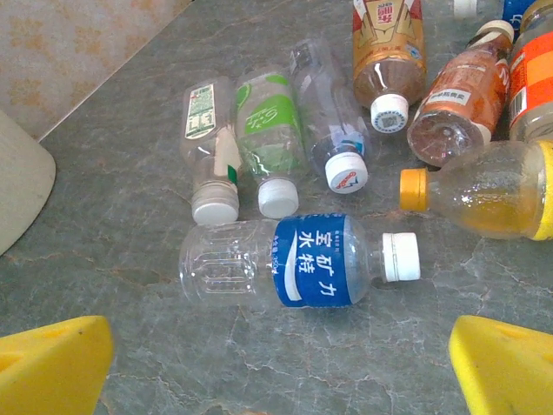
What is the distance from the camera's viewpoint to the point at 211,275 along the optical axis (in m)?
0.23

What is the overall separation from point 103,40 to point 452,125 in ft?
2.14

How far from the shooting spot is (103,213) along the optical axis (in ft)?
1.27

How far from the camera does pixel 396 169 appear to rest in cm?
29.5

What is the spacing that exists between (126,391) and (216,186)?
6.90 inches

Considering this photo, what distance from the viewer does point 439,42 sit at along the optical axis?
0.36 meters

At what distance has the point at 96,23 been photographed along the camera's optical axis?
2.021ft

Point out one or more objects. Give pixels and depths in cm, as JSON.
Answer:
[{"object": "blue-labelled bottle", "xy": [303, 260], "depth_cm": 20.8}]

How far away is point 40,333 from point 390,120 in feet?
0.90

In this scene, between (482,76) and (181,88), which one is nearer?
(482,76)

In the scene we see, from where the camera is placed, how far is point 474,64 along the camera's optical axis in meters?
0.25

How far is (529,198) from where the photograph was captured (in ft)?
0.64

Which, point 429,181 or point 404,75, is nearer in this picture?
point 429,181

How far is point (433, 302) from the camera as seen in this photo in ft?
0.75

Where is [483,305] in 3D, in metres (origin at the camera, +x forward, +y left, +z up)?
(0.218, -0.134, -0.064)

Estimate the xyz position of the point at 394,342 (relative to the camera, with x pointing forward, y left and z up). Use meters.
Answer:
(0.223, -0.078, -0.089)

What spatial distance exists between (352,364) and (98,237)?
29.3cm

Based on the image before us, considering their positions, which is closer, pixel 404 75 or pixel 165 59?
pixel 404 75
